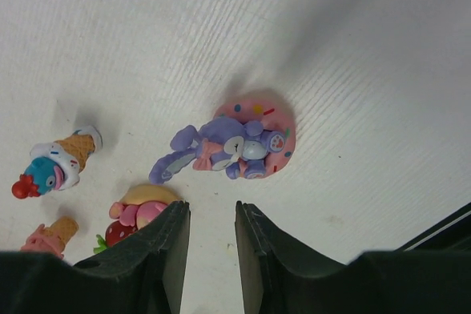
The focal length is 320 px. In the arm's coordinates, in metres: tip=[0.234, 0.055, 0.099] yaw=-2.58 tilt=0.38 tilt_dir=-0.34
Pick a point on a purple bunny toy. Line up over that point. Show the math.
Purple bunny toy: pixel (224, 141)
Going straight down, the gripper lands at: (228, 135)
Offset right in the picture ≈ -0.002 m
Offset up in the picture ≈ -0.003 m
Picture right, in the arm's axes = (cos(yaw), sin(yaw)) = (cos(-2.58), sin(-2.58)) = (-0.846, -0.533)
Picture up, in the arm's axes = (-sin(yaw), cos(yaw)) = (0.533, -0.846)
Move = offset right × picture right + offset up × picture up = -0.002 × (-0.846, -0.533) + (-0.003) × (0.533, -0.846) = (0.000, 0.004) m
New position = tip + move = (0.234, 0.055) + (0.000, 0.004) = (0.234, 0.059) m
Distance to move = √(0.000² + 0.004²) = 0.004 m
Lined up already (within 0.02 m)? 0.004 < 0.02, so yes
